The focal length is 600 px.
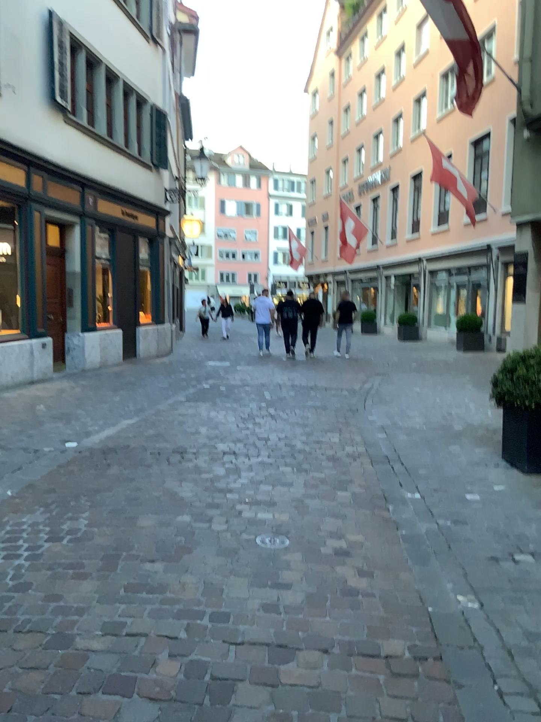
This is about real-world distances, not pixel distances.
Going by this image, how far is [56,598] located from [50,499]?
4.94 feet

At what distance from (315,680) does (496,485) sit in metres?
2.87

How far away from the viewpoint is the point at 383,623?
2.48 meters

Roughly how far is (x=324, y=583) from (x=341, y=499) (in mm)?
1296

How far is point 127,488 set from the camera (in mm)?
4223

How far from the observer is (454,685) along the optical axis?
211 centimetres

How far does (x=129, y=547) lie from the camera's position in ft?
10.4

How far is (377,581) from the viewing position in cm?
287

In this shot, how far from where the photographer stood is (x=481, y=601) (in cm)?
276

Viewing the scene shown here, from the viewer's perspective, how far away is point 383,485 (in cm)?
445

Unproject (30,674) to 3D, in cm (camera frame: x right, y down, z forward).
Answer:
(-82, 111, 207)

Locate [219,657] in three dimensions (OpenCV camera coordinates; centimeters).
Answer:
(-18, 110, 218)

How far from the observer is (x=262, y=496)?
13.3ft

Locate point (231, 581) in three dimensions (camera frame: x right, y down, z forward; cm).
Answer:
(-18, 106, 280)

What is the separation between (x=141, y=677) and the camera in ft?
6.70
